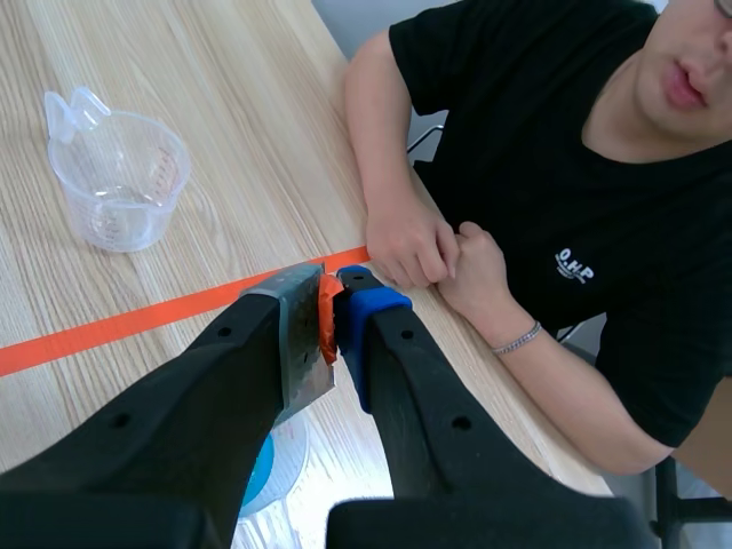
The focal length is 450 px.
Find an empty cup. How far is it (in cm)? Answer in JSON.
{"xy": [116, 176], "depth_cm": 39.4}
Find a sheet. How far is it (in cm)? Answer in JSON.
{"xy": [328, 319], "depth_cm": 12.3}
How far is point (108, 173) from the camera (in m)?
0.389
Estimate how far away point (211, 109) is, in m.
0.506
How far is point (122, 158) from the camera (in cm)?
37.5
